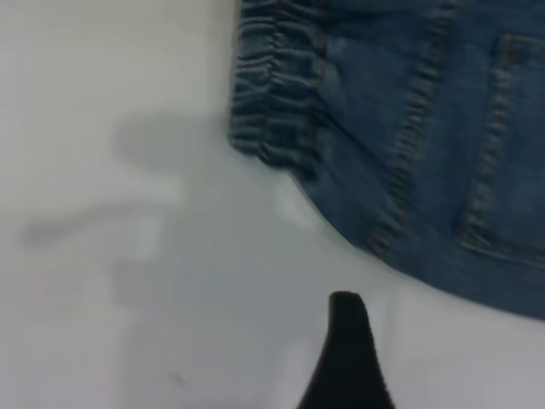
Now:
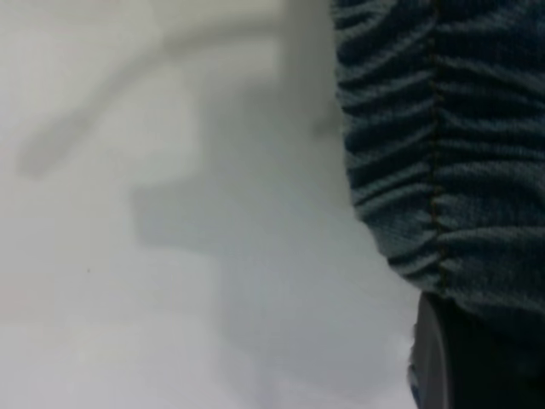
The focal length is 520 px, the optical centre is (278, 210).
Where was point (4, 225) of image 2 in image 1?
[19, 94]
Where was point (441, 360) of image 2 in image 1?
on the gripper
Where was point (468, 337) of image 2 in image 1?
on the gripper
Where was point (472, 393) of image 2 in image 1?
on the gripper
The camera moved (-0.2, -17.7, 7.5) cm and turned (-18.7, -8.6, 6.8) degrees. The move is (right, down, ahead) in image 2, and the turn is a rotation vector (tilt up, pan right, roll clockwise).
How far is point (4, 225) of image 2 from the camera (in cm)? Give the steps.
In image 1: (19, 94)
Lens distortion: small
Without the rotation = (19, 94) rotated by (18.7, 8.6, -6.8) degrees = (63, -59)
Shift in y = -59 - 225 = -284 px
Pixels from centre = -59 - 210 = -269 px
Depth = (focal length · move down - pixels from centre · move ahead) / shift = (520 · (-17.7) - (-269) · 7.5) / (-284) = (-9204 - (-2017.5)) / (-284) = -7186.5 / (-284) = 25.3 cm
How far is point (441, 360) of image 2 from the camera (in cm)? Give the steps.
In image 1: it moves with the camera, so can't triangulate
Depth ≈ 10.9 cm
